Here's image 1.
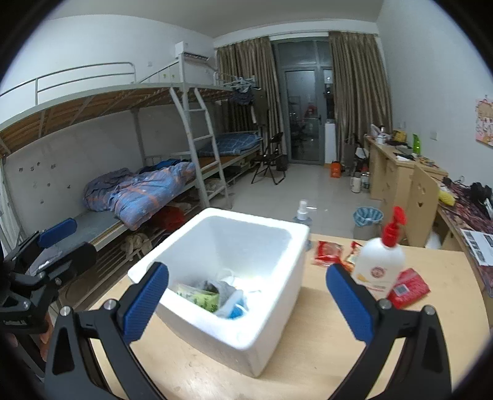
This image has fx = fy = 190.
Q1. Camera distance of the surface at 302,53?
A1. 2.563 meters or so.

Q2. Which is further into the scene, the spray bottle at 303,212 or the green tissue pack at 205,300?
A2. The spray bottle, I'd say.

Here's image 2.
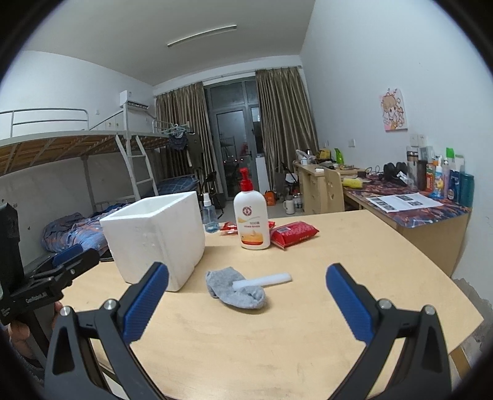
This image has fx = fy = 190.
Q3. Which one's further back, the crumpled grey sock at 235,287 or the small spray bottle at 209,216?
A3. It's the small spray bottle.

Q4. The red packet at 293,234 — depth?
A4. 0.451 meters, roughly.

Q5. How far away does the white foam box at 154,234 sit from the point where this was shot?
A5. About 0.288 meters from the camera.

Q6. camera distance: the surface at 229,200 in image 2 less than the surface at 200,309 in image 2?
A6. no

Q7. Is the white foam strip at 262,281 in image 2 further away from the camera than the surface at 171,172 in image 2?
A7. no

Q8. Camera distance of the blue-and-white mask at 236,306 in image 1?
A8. 0.207 meters.

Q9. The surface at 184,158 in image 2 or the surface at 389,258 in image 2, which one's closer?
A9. The surface at 389,258 in image 2 is the nearer one.

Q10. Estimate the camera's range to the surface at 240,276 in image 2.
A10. I'd say 0.349 meters.

